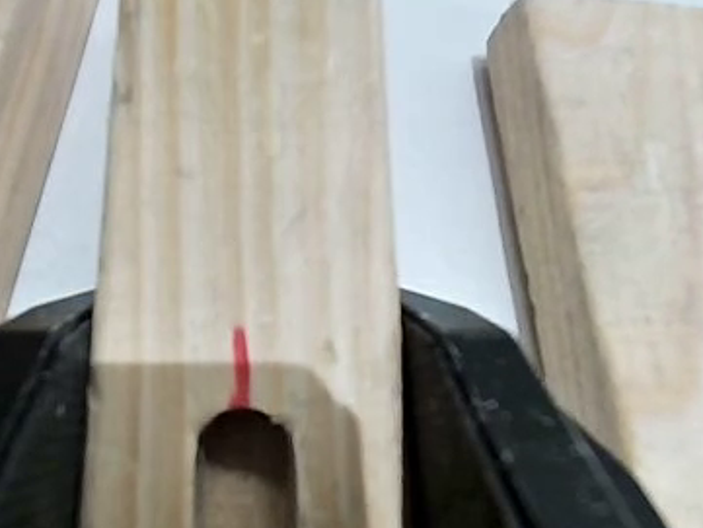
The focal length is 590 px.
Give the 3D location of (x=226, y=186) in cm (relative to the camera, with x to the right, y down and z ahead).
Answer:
(-1.8, -1.1, 8.4)

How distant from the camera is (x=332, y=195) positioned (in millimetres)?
87

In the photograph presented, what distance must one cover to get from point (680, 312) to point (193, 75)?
86 millimetres

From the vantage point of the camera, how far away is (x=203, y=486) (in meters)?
0.073

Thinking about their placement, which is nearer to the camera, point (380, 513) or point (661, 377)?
point (380, 513)

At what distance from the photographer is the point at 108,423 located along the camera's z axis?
0.229 feet

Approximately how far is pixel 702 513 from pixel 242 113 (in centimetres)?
8.6

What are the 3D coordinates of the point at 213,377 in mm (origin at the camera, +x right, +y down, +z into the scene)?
(-18, 15, 74)

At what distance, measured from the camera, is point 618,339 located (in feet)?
0.332

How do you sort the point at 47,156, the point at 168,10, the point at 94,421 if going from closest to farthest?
1. the point at 94,421
2. the point at 168,10
3. the point at 47,156

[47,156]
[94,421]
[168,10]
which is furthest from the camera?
[47,156]

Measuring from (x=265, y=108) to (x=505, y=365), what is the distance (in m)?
0.050

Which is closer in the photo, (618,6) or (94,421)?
(94,421)

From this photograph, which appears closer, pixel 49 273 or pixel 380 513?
pixel 380 513

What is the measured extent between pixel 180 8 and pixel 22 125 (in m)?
0.042

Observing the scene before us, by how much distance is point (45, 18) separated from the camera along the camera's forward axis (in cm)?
11.6

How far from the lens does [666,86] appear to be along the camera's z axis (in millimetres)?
127

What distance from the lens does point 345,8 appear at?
0.099 meters

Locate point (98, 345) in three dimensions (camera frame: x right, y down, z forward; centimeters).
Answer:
(-3.3, 1.1, 7.3)

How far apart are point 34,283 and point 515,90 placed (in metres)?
0.106

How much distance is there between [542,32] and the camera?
12.9 cm

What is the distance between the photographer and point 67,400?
0.066 metres

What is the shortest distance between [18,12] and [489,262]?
0.105m
